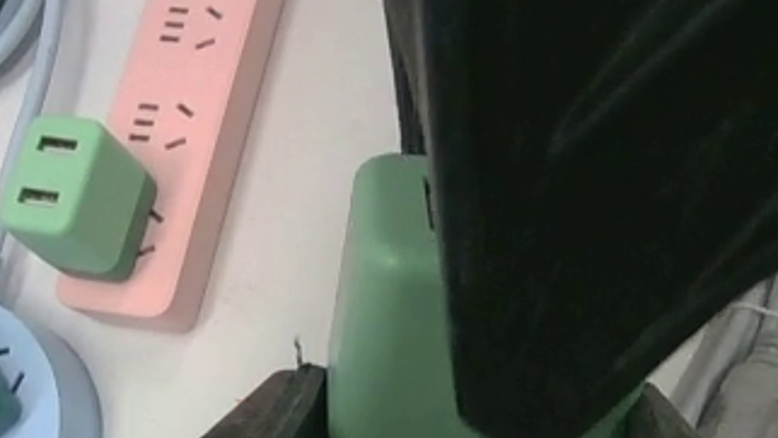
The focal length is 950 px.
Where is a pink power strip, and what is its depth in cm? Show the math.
Location: (192, 81)
Edges: (138, 38), (262, 76)
Size in pixels = sqrt((262 - 138)^2 + (76 - 38)^2) = 130 px
Actual size ≈ 4.7 cm
Depth = focal length * actual size / size in pixels = 950 * 4.7 / 130 = 34.3 cm
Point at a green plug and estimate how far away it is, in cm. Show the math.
Location: (78, 197)
Edges: (53, 265), (109, 133)
Size in pixels = sqrt((109 - 53)^2 + (265 - 133)^2) = 143 px
Actual size ≈ 4.6 cm
Depth = focal length * actual size / size in pixels = 950 * 4.6 / 143 = 30.6 cm
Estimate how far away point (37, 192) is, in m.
0.29
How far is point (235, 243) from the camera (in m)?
0.36
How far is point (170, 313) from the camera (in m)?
0.33
